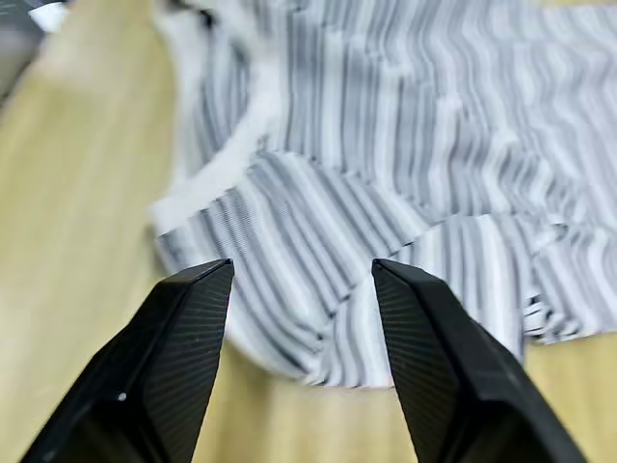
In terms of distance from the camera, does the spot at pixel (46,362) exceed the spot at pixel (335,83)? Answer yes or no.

no

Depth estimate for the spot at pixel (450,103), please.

about 21.5 centimetres

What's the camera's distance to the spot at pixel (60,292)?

about 14.3 centimetres

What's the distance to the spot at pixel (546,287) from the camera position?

about 19.1 centimetres

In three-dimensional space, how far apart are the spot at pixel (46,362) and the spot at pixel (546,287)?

about 28.2 centimetres

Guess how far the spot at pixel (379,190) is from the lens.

about 19.2 centimetres

